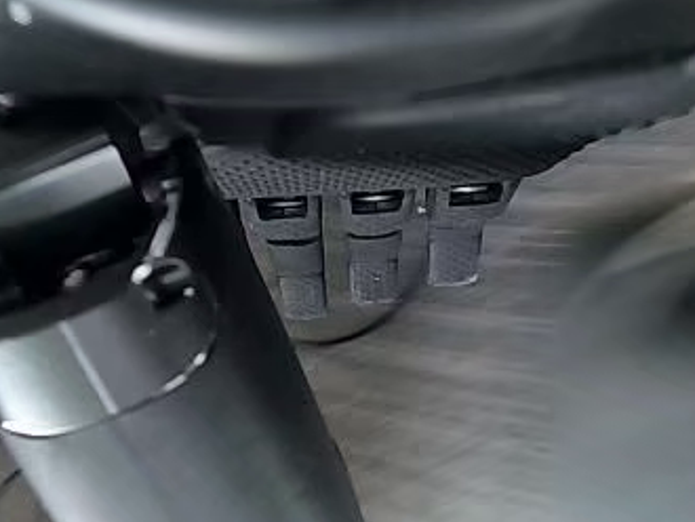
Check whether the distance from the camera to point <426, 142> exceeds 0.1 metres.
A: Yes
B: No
B
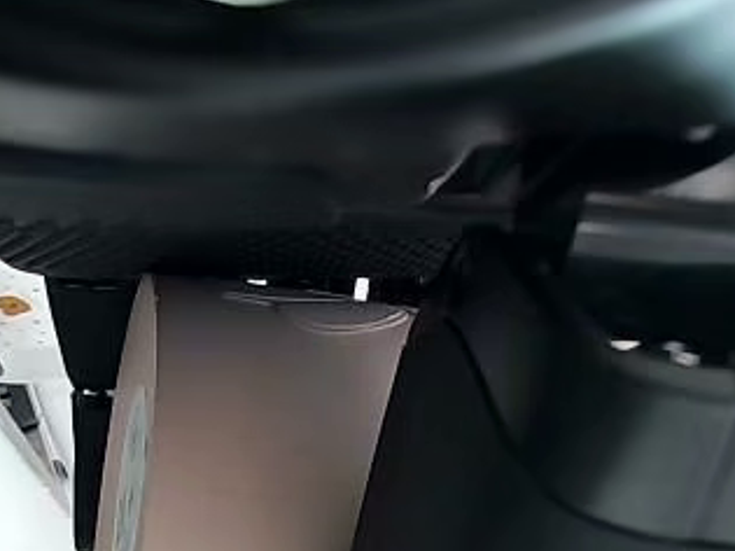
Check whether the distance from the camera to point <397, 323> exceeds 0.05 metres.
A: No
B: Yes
B
